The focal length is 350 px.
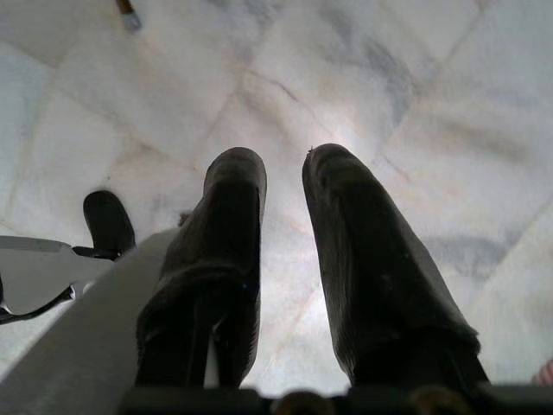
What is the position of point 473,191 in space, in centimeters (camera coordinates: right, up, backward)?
(36.4, 2.2, -64.5)

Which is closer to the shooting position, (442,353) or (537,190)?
(442,353)

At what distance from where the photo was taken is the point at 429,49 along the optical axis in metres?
0.601

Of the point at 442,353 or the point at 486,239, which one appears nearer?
the point at 442,353

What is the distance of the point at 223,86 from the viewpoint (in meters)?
0.588

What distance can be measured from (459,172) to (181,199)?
0.500 metres

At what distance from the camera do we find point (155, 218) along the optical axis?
61.0cm

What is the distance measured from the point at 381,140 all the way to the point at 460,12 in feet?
0.827

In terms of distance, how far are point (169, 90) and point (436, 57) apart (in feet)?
1.507

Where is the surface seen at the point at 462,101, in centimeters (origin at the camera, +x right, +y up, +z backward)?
(32.8, 17.9, -61.6)

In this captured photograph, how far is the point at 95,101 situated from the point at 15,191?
0.208 meters

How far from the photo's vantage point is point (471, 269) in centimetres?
66.6

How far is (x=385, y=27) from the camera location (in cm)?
59.2

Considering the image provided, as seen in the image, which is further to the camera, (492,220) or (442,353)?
(492,220)

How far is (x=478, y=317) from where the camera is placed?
0.680 meters

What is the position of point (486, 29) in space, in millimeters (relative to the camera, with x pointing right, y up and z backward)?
(363, 299, -604)

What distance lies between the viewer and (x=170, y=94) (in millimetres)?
585

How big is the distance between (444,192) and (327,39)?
343mm

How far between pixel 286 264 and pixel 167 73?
38.4cm

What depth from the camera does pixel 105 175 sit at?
598 millimetres

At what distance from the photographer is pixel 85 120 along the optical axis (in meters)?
0.585
